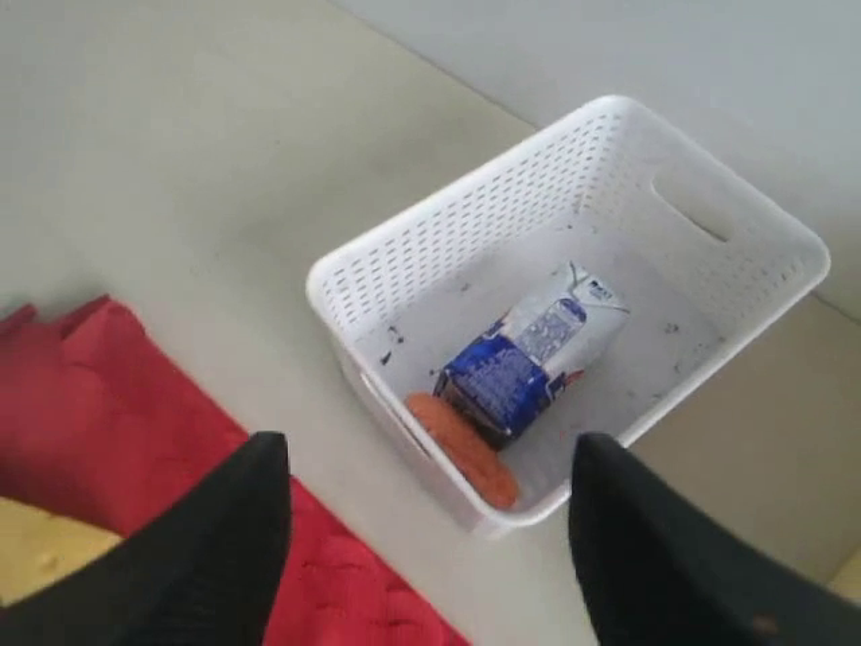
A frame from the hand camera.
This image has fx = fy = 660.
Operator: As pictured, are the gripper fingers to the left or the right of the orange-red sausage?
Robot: Left.
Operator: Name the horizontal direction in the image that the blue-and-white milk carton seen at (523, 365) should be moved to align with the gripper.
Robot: Left.
